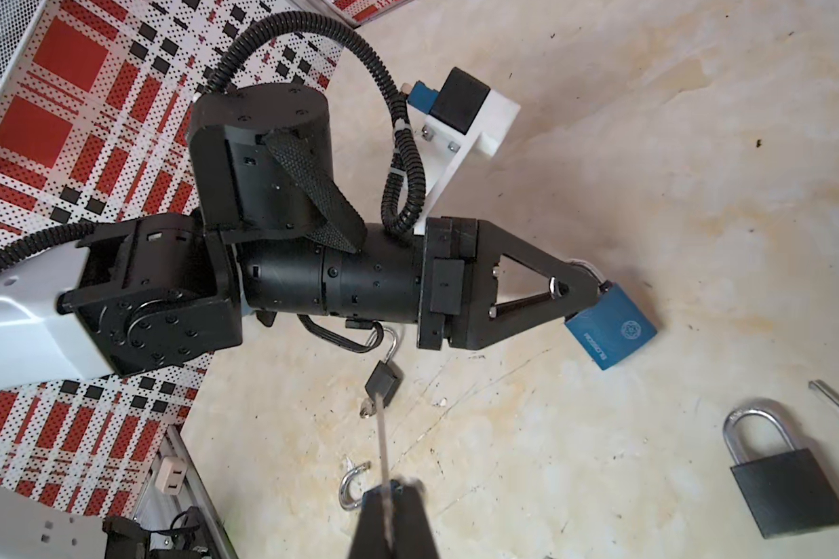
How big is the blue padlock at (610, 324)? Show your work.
True span ≈ 3.8 cm
Opposite edges: (584, 348), (635, 304)
Apparent span = √((635 − 584)² + (348 − 304)²) = 67 px
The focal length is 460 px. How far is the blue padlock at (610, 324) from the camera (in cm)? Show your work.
Depth = focal length × true span ÷ apparent span = 460 × 3.8 ÷ 67 = 26.1 cm
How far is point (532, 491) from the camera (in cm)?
28.7
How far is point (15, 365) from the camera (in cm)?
23.9
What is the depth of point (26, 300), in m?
0.231
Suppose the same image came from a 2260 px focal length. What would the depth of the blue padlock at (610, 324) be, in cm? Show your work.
Depth = focal length × true span ÷ apparent span = 2260 × 3.8 ÷ 67 = 128.2 cm
